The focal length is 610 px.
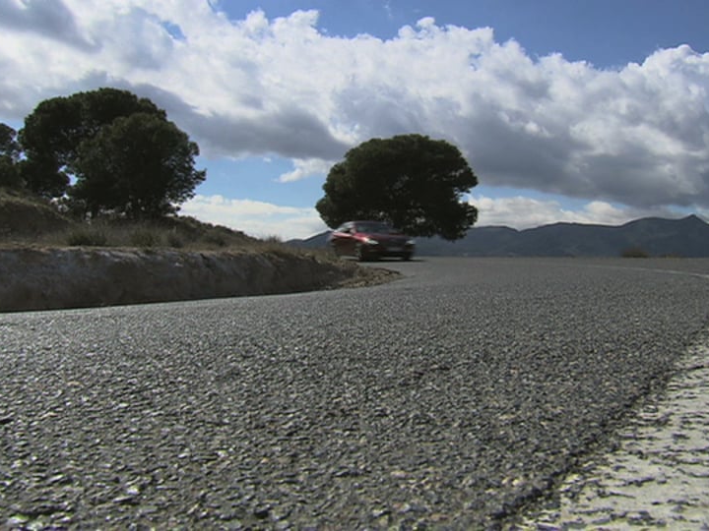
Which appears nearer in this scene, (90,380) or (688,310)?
(90,380)

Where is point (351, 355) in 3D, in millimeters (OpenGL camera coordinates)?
(-14, -386, -2599)

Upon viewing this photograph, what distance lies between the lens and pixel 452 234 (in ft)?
130

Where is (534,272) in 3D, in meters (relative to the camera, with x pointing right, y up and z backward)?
(2.90, -0.12, -9.71)

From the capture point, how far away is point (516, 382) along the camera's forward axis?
2.08 meters

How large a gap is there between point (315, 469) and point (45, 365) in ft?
5.55

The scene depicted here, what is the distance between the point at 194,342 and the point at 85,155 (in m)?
33.1

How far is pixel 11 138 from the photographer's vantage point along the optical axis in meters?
50.9

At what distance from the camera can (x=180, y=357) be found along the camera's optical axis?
266 cm

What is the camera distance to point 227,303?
232 inches

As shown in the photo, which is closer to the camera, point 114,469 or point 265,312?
point 114,469

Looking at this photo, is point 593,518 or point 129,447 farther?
point 129,447

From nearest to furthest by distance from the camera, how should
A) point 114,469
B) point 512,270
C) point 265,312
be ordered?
point 114,469, point 265,312, point 512,270

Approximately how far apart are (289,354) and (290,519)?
154 cm

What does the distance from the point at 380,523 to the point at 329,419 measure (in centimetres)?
62

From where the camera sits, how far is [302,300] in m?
5.73

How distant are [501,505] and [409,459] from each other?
287 mm

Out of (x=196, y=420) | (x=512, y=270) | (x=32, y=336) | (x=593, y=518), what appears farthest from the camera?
(x=512, y=270)

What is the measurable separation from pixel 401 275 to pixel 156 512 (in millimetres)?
11156

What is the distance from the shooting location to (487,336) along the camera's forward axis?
3.02 meters

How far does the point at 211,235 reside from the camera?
17.3m

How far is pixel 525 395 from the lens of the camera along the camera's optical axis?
74.9 inches

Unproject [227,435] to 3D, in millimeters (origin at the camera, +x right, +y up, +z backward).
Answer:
(-326, -440, -1583)
